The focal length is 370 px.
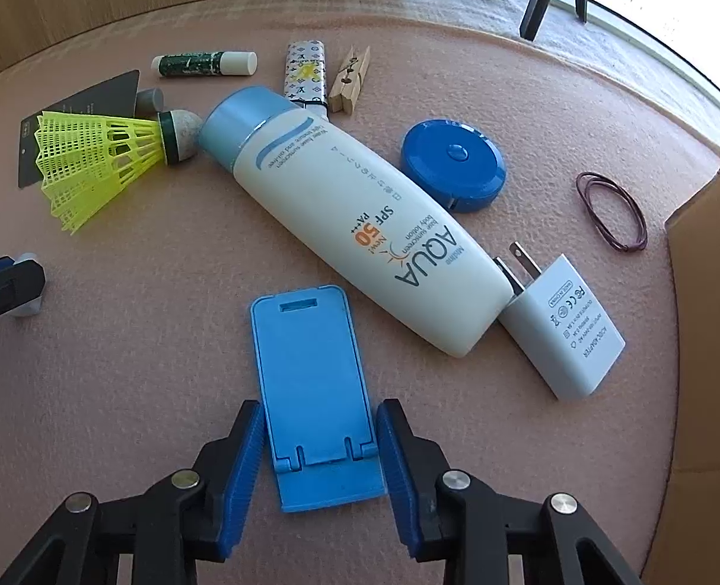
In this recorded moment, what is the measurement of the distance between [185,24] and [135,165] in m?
0.194

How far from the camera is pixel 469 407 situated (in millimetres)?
127

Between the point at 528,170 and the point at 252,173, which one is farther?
the point at 528,170

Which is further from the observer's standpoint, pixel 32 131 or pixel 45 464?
pixel 32 131

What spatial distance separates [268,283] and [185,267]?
37mm

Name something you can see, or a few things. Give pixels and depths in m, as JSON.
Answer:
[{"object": "sunscreen bottle", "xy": [354, 226], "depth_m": 0.124}, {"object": "clothespin", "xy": [351, 77], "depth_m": 0.174}, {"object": "matt pink felt-like mat", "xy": [152, 356], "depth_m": 0.125}, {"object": "blue phone stand", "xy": [312, 374], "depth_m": 0.123}]

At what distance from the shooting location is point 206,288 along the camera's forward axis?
13.7cm

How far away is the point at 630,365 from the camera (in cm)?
13.9

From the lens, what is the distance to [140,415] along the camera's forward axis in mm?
116

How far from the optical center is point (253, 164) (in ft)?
0.433

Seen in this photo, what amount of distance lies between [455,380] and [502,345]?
0.025 meters

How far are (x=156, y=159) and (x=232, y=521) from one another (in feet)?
0.512

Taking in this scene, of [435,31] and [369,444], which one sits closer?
[369,444]

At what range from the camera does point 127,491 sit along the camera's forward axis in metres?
0.104

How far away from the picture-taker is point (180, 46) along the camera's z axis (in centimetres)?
20.6

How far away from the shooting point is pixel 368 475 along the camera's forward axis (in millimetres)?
112

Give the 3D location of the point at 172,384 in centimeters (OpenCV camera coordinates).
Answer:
(-7.0, 3.4, 12.2)

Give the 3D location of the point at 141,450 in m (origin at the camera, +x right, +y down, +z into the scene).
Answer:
(-0.081, 0.059, 0.111)
